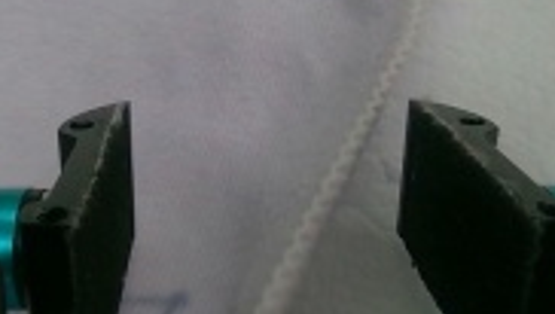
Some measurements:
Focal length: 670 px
From this vantage point, how far off is the spot at pixel (83, 117)? -> 4 inches
How far into the scene is the spot at pixel (318, 147), counting from the camera? -> 5 inches
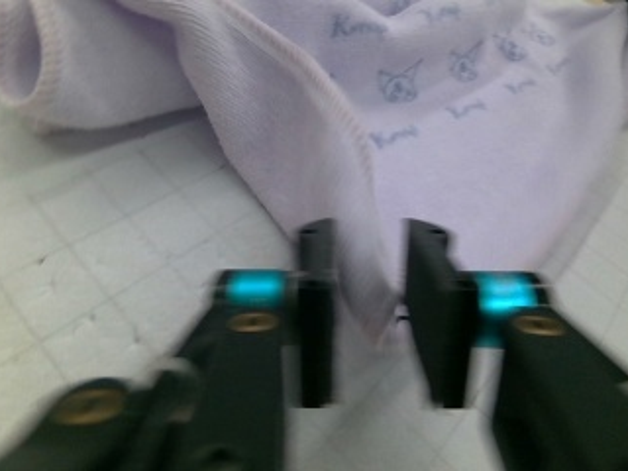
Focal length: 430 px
From this vantage point, how far off is the spot at pixel (173, 238)? -> 6 inches
How far into the scene is the spot at pixel (367, 362), counting from the camera? -> 5 inches
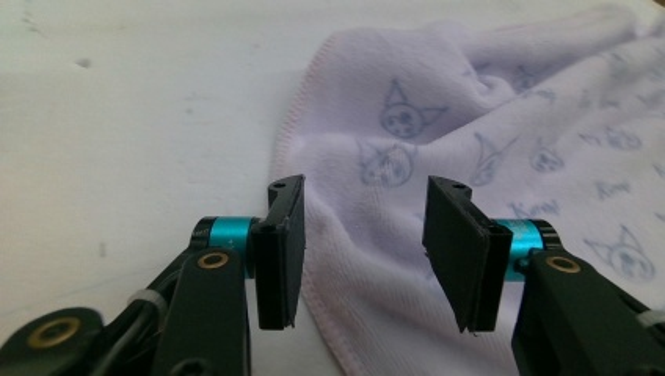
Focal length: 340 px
From this vantage point, how far off is the spot at pixel (529, 246)? -> 3 inches
How far into the scene is the spot at pixel (143, 155), counting from the camera? -> 5 inches
